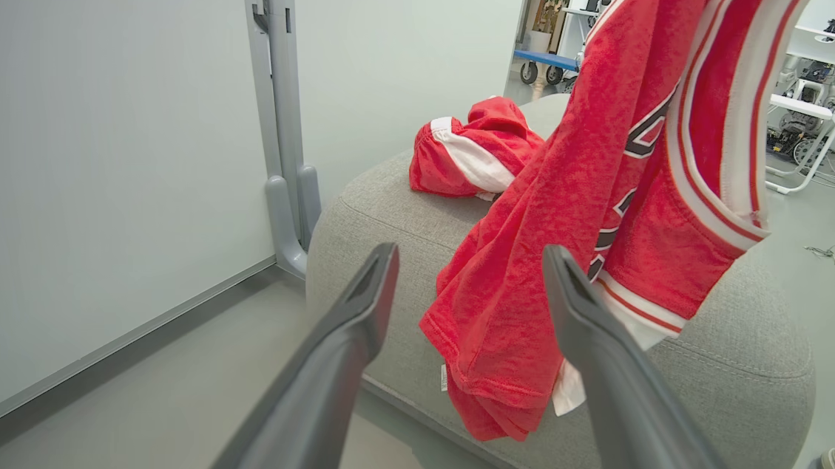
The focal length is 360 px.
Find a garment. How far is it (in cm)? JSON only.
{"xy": [470, 156], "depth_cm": 34.5}
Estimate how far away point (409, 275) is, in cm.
35.8
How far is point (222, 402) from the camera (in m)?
0.479
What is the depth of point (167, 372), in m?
0.497
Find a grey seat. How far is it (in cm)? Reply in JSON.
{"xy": [737, 366], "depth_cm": 27.9}
